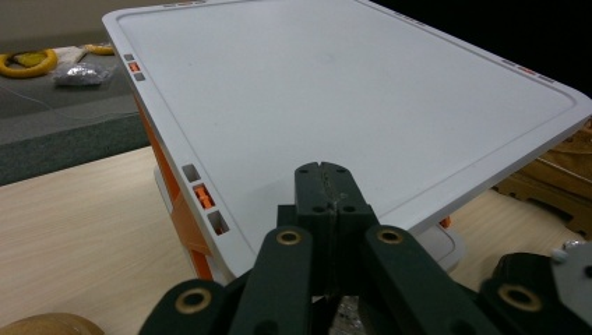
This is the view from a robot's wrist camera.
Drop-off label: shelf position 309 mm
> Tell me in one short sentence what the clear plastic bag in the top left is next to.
The clear plastic bag is next to a yellow ring.
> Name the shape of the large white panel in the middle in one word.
Rectangular
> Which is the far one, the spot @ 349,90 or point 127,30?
point 127,30
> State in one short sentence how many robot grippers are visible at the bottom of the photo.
There is one robot gripper.
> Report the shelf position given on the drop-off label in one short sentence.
The shelf position is 309 mm.
